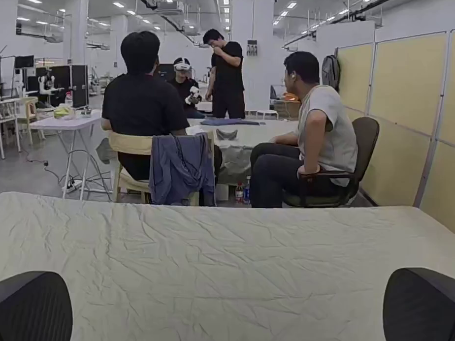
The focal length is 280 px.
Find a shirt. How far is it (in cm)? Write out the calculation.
Pixel: (338, 152)
Edge pixels: (327, 86), (327, 169)
Size in pixels = 169 - 86 = 83 px
Actual size: about 43.8 cm
Depth = focal length * actual size / size in pixels = 280 * 43.8 / 83 = 147.8 cm
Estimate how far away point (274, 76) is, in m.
6.74
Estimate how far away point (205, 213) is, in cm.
107.0
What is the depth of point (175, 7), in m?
7.19
